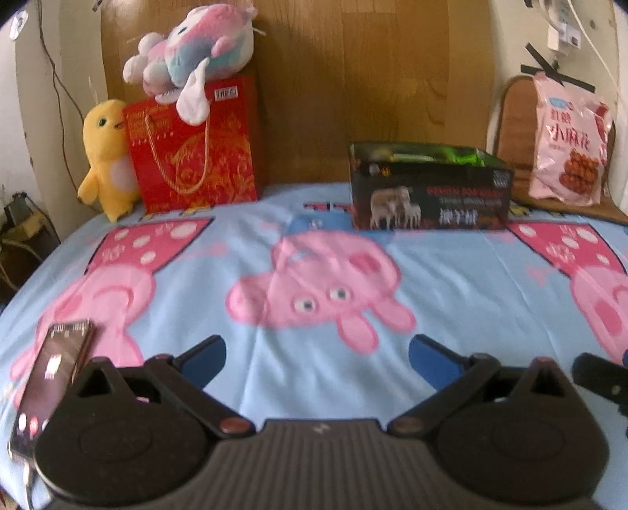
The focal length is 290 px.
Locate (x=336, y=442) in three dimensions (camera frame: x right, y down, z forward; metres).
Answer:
(0.003, 0.036, 0.054)

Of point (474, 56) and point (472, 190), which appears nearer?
point (472, 190)

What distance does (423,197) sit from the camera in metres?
0.299

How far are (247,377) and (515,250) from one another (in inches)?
11.87

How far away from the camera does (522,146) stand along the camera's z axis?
0.420 meters

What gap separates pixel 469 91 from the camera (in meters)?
0.386

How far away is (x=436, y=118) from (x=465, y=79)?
93mm

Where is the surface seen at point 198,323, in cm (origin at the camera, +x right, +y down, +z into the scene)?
(-10.0, 4.5, 22.2)

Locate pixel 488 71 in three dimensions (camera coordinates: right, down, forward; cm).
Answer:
(28.6, -33.8, 35.2)

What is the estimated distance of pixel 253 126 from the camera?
393 millimetres

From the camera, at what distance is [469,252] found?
0.279 meters

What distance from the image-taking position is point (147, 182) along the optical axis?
0.394m

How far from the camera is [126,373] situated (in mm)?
77

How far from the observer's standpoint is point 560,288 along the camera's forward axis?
22.0cm

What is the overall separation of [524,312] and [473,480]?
0.222m

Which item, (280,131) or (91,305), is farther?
(280,131)

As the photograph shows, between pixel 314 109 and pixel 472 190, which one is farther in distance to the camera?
pixel 314 109

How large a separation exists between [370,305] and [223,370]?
12.2 centimetres

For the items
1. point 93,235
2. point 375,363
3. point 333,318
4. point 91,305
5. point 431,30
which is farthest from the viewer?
point 93,235

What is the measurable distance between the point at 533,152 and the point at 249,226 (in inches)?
20.78

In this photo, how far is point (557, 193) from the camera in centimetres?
39.0

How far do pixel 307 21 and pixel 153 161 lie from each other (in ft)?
1.082

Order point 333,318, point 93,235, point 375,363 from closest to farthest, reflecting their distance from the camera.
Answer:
1. point 375,363
2. point 333,318
3. point 93,235
